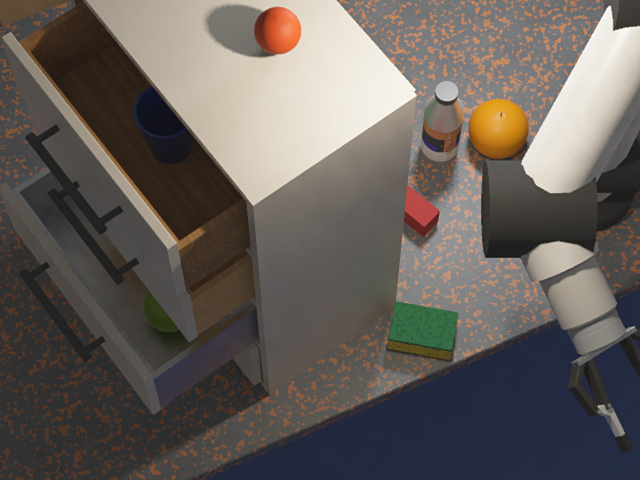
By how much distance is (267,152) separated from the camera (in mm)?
1787

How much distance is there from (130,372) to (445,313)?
1.521 ft

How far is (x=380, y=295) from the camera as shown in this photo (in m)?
2.271

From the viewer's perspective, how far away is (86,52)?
197.8 cm

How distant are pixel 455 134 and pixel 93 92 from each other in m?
0.587

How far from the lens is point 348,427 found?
296.4 cm

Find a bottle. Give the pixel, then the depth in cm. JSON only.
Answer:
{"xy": [442, 125], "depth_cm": 232.9}

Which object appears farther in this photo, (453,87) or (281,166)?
(453,87)

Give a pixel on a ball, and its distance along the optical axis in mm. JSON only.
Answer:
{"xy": [277, 30], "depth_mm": 1792}

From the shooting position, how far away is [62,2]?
2545mm

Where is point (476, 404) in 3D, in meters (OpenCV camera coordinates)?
(0.268, 0.282, 2.980)

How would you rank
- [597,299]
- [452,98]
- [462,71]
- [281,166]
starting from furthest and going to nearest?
[462,71] → [452,98] → [597,299] → [281,166]

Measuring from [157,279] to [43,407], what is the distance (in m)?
0.438

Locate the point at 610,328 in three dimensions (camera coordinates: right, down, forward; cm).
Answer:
(31.9, 9.7, 190.7)

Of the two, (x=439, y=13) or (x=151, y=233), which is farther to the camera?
(x=439, y=13)

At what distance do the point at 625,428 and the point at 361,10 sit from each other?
905mm

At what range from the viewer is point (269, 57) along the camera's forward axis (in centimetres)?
183.2

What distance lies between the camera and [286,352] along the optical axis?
2.204 m

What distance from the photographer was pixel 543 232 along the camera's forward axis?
188.1cm
